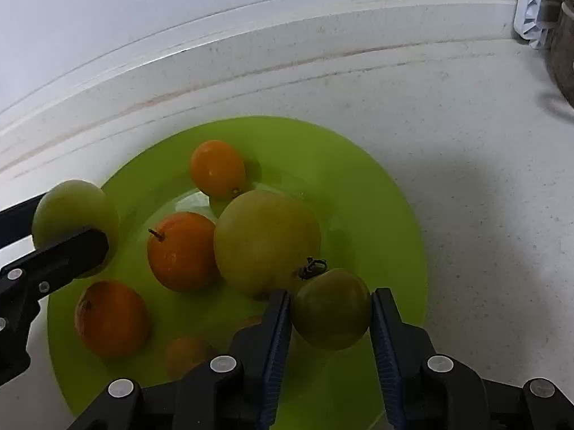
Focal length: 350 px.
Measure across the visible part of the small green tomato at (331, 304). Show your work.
Real size ≈ 2.8 cm
Edge pixels: (320, 348), (341, 268)
Apparent size = √((341 − 320)² + (348 − 268)²) = 83 px
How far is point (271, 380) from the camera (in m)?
0.077
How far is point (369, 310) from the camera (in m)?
0.110
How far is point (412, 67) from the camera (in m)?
0.281
